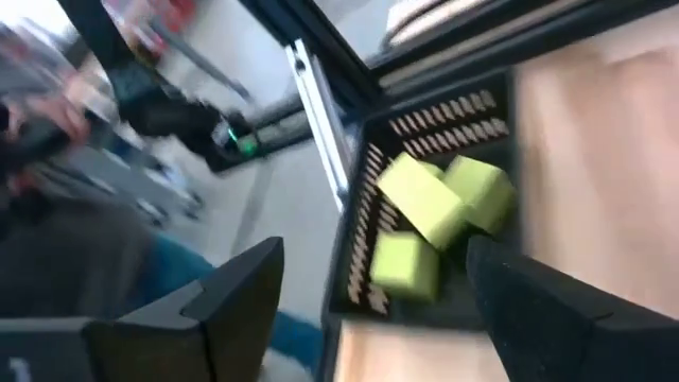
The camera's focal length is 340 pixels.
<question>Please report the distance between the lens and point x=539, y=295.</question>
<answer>7.2 centimeters</answer>
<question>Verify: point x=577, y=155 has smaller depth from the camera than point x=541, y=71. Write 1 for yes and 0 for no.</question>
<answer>1</answer>
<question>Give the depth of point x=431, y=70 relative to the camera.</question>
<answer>29.2 centimeters</answer>
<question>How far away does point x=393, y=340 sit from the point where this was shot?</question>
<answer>21.5 centimeters</answer>
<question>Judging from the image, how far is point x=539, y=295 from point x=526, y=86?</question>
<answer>21.3 centimeters</answer>
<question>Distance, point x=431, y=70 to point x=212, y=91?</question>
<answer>305.2 centimeters</answer>
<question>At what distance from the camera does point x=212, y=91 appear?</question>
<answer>297.6 centimeters</answer>
